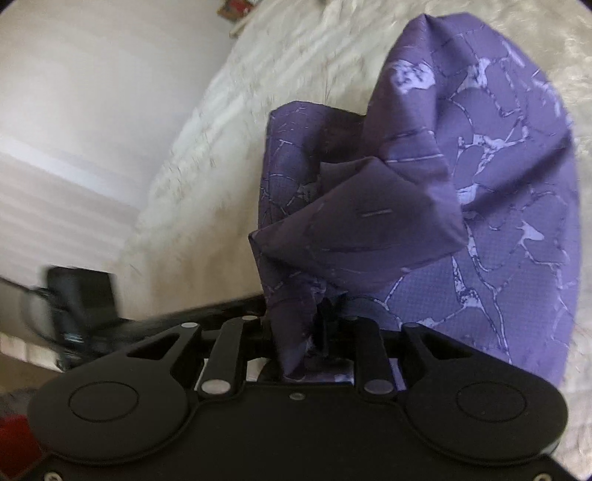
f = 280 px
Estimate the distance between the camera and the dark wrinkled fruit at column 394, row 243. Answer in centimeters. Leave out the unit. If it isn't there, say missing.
missing
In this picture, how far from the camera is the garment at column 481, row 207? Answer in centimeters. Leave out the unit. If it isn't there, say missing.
12.7
